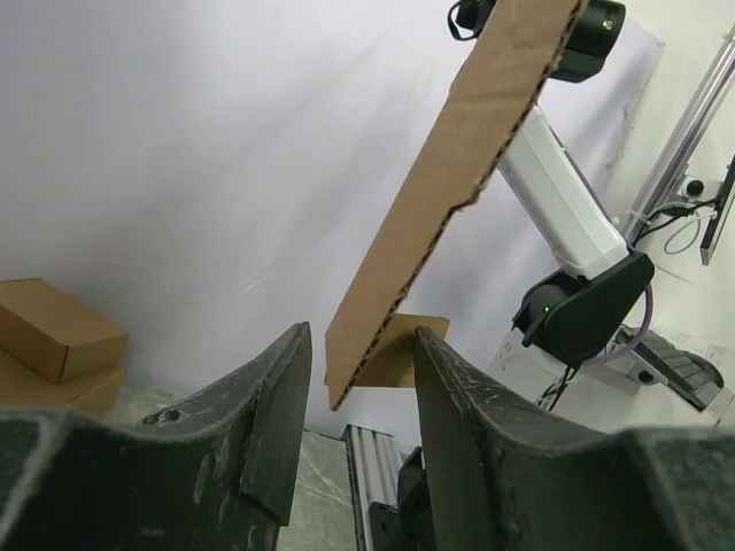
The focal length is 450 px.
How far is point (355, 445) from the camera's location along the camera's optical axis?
0.77 metres

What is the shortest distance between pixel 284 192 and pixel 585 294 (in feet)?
1.51

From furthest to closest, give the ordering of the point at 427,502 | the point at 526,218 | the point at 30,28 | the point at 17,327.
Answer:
the point at 526,218 → the point at 30,28 → the point at 17,327 → the point at 427,502

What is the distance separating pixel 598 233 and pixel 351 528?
1.570 ft

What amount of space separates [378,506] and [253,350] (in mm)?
318

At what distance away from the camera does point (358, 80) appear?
26.72 inches

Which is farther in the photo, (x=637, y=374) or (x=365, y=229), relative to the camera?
(x=637, y=374)

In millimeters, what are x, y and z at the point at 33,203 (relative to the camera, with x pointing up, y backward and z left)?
(111, -660, 493)

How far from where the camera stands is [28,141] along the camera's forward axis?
0.64 m

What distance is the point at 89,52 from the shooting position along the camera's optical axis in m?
0.62

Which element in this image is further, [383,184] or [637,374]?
[637,374]

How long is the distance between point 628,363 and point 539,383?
0.48 metres

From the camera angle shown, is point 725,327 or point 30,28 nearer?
point 30,28

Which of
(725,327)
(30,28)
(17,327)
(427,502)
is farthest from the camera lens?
(725,327)

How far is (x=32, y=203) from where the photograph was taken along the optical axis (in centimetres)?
65.9

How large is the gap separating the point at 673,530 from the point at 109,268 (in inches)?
30.98

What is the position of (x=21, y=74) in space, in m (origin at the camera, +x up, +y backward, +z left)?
(0.282, -0.614, 0.476)

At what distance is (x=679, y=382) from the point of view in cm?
64.3

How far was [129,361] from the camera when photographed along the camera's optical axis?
2.421ft

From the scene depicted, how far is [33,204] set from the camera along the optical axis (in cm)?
66.0

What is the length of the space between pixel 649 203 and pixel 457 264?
0.32 m

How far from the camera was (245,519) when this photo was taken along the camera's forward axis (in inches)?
3.07

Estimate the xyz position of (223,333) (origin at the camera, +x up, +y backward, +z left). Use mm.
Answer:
(-92, -749, 238)
